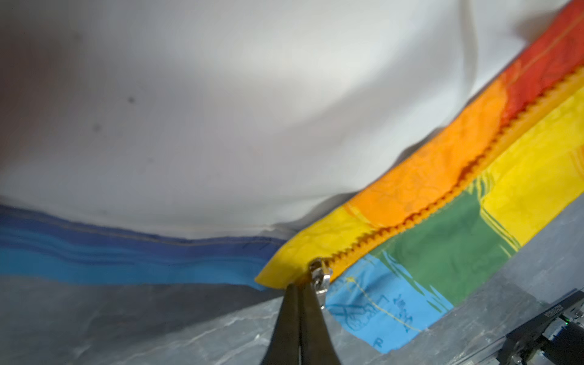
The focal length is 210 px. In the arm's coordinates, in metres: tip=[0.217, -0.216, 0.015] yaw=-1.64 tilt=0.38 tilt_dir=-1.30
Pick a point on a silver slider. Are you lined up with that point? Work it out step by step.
Silver slider: at (321, 274)
Spot straight below the gripper: (290, 289)
Offset right in the picture ≈ 0.013 m
Offset up in the picture ≈ 0.008 m
Picture right, in the arm's axes = (cos(yaw), sin(yaw)) = (cos(-1.64), sin(-1.64)) = (-0.069, -0.998)
Picture up, in the arm's axes = (-sin(yaw), cos(yaw)) = (0.998, -0.069)
Move = offset right × picture right + offset up × picture up = 0.013 × (-0.069, -0.998) + 0.008 × (0.998, -0.069) = (0.007, -0.014) m
New position = tip + move = (0.217, -0.216) + (0.007, -0.014) = (0.224, -0.230) m
Distance to move = √(0.007² + (-0.014)²) = 0.016 m
Lined up (within 0.02 m)? 0.016 < 0.02, so yes
